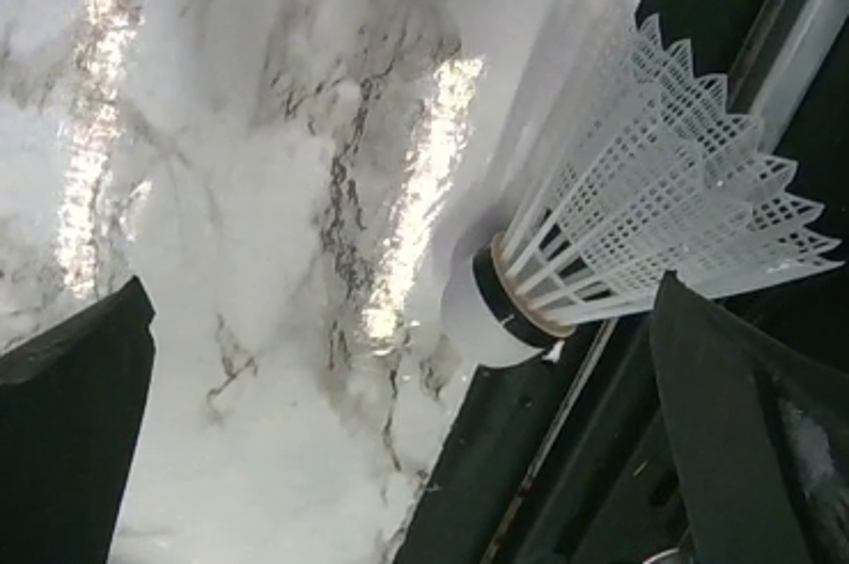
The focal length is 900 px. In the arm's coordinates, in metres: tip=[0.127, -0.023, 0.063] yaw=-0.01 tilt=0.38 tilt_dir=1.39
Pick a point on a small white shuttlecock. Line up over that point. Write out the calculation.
Small white shuttlecock: at (657, 184)
Going straight down, the gripper lands at: (391, 163)
Offset right in the image ≈ 0.048 m
Offset up in the image ≈ 0.010 m (as if seen from straight overhead; perspective puts the point's pixel below the landing spot)
Image right, in the arm's axes = (cos(yaw), sin(yaw)) = (cos(-0.01), sin(-0.01)) = (1.000, -0.010)
Image up, in the arm's axes = (-sin(yaw), cos(yaw)) = (0.010, 1.000)
Move = offset right × image right + offset up × image up = 0.048 × (1.000, -0.010) + 0.010 × (0.010, 1.000) = (0.048, 0.010) m
New position = tip + move = (0.127, -0.023) + (0.048, 0.010) = (0.175, -0.013) m
Length of the move = √(0.048² + 0.010²) = 0.049 m
Already lined up (within 0.02 m)? 0.049 ≥ 0.02, so no
